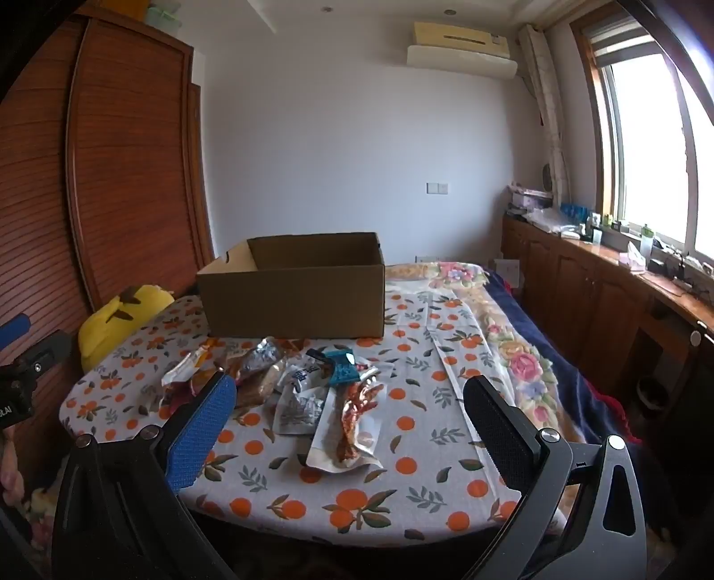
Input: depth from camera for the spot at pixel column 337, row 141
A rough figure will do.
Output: ~186 centimetres.
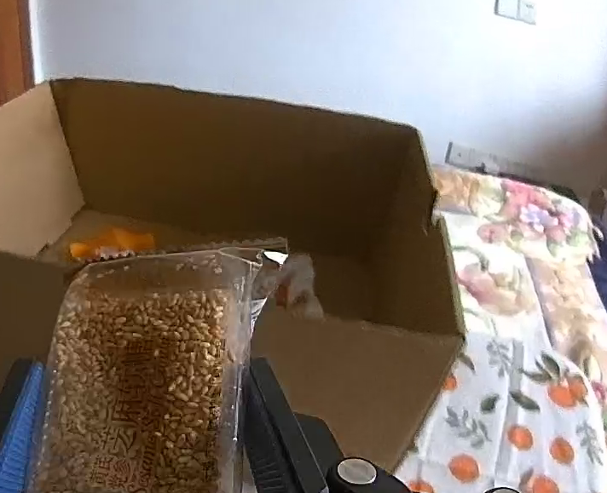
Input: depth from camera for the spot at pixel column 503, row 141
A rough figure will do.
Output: ~194 centimetres.
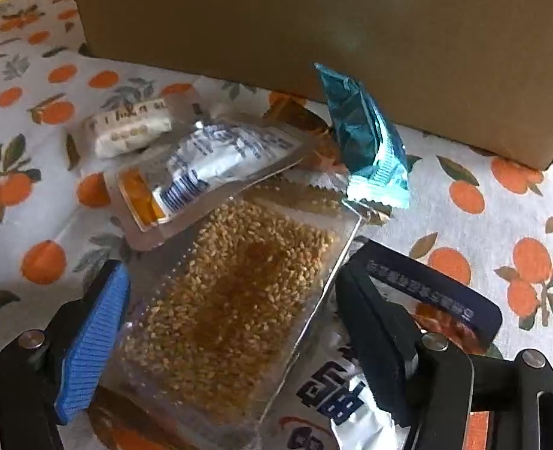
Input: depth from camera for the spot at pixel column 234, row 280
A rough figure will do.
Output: ~11 centimetres.
